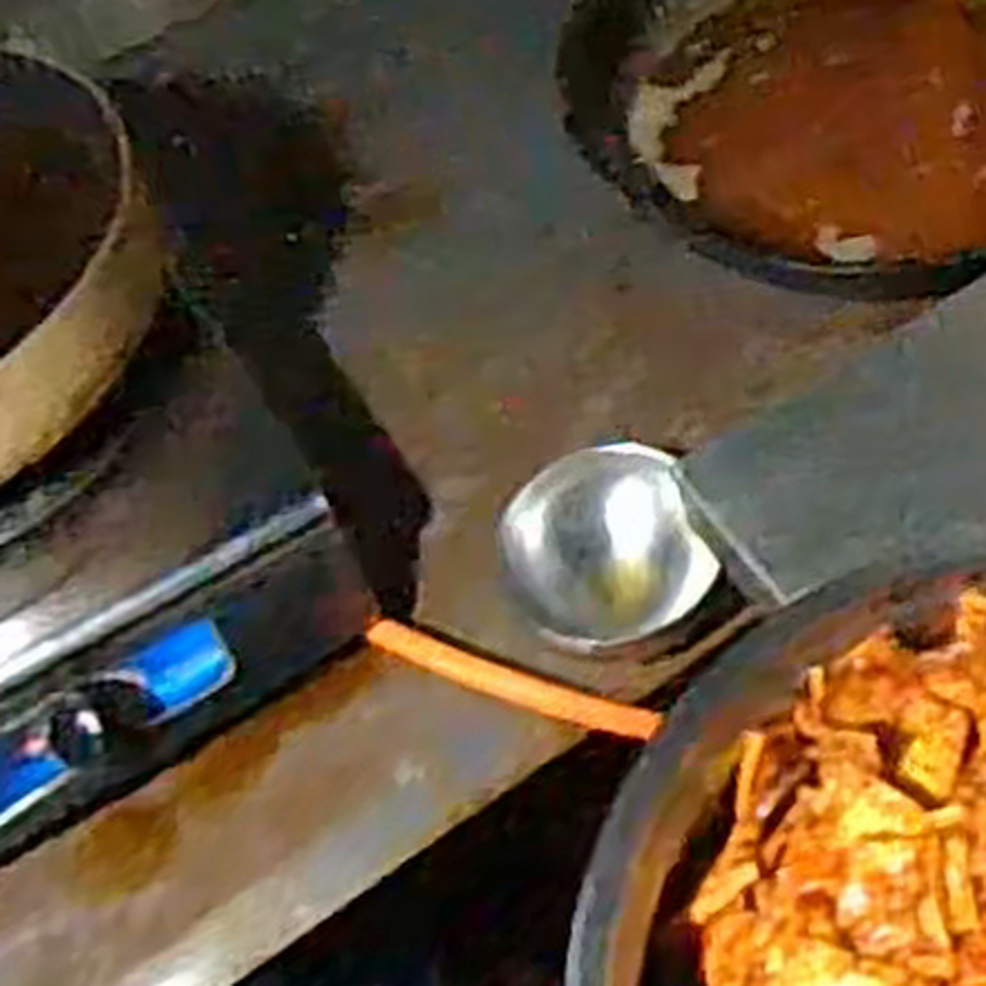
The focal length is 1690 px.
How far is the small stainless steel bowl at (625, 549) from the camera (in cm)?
84.6
